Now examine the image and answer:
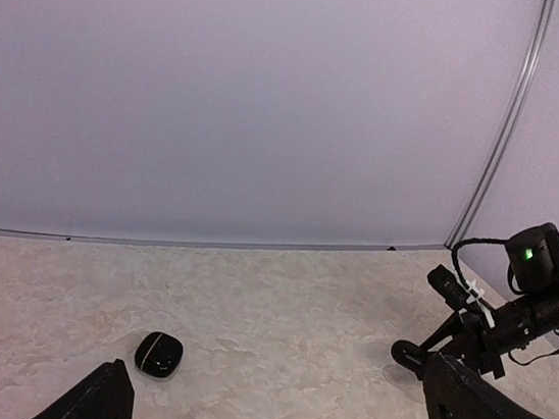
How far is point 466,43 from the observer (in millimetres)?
622

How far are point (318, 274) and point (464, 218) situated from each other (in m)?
0.53

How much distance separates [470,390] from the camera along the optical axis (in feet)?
0.24

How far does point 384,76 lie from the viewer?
59.2cm

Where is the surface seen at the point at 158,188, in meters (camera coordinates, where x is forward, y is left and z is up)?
(0.539, 0.188, 0.033)

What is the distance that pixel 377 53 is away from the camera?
565 mm

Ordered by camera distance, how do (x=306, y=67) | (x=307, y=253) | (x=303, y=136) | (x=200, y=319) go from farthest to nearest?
(x=307, y=253) → (x=303, y=136) → (x=306, y=67) → (x=200, y=319)

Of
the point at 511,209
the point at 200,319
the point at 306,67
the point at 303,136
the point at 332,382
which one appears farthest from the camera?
the point at 511,209

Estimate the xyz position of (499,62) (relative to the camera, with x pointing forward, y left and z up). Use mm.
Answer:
(682, -512, 338)

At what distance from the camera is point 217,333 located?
41.7 centimetres

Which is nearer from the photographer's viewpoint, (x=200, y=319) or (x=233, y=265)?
(x=200, y=319)

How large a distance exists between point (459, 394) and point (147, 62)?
0.49 meters

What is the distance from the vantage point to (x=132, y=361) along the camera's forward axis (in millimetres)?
338

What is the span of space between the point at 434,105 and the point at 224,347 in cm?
59.6

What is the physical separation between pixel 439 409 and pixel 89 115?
0.51 metres

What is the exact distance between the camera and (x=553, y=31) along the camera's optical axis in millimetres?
645

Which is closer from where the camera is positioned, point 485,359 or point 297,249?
point 485,359

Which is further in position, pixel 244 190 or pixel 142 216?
pixel 244 190

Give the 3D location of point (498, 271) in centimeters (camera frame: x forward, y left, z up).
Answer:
(80.4, -56.4, -16.1)

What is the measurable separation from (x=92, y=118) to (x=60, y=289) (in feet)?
0.77

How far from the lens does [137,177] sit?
20.37 inches

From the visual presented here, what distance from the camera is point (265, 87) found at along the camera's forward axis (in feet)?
1.72

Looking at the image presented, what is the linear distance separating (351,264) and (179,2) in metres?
0.53
